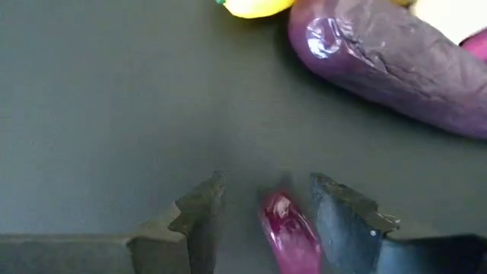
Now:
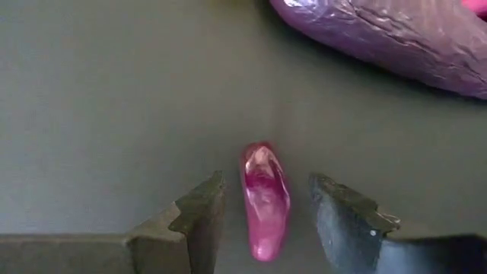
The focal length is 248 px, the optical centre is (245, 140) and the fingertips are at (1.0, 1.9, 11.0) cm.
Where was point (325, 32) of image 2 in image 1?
[347, 79]
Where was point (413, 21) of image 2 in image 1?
[440, 79]
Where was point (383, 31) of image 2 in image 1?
[412, 87]
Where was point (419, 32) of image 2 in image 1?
[446, 89]
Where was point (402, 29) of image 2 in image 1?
[430, 86]
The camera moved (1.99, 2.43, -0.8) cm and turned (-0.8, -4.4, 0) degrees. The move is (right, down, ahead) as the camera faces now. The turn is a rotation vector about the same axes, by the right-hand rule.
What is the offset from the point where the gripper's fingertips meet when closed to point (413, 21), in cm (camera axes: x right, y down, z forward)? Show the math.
Match in image 1: (440, 79)
Lens distortion: small
Without the rotation = (440, 79) rotated by (0.8, 4.4, 0) degrees = (474, 71)
Parallax in x = 474 - 413 = 61 px
Pixels from centre = 474 - 245 = 229 px
Depth = (focal length × move right - pixels from centre × move ahead) / parallax = (248 × 1.99 - 229 × (-0.8)) / 61 = (493.52 - (-183.2)) / 61 = 676.72 / 61 = 11.1 cm
Right of the camera = (x - centre x) × depth / focal length = (413 - 245) × 11.1 / 248 = 7.5 cm
Down from the camera = (y - centre y) × depth / focal length = (21 - 140) × 11.1 / 248 = -5.3 cm
From the fingertips = (right, down, depth) - fingertips = (7.5, -5.3, 11.1) - (1.0, 1.9, 11.0) = (6.5, -7.2, 0.1) cm
Between the fingers? no
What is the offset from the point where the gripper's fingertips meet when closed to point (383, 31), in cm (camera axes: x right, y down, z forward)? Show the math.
Match in image 1: (412, 87)
Lens distortion: small
Without the rotation = (412, 87) rotated by (0.8, 4.4, 0) degrees = (442, 80)
Parallax in x = 442 - 383 = 59 px
Pixels from centre = 442 - 245 = 197 px
Depth = (focal length × move right - pixels from centre × move ahead) / parallax = (248 × 1.99 - 197 × (-0.8)) / 59 = (493.52 - (-157.6)) / 59 = 651.12 / 59 = 11.0 cm
Right of the camera = (x - centre x) × depth / focal length = (383 - 245) × 11.0 / 248 = 6.1 cm
Down from the camera = (y - centre y) × depth / focal length = (31 - 140) × 11.0 / 248 = -4.8 cm
From the fingertips = (right, down, depth) - fingertips = (6.1, -4.8, 11.0) - (1.0, 1.9, 11.0) = (5.1, -6.7, 0.0) cm
Between the fingers? no
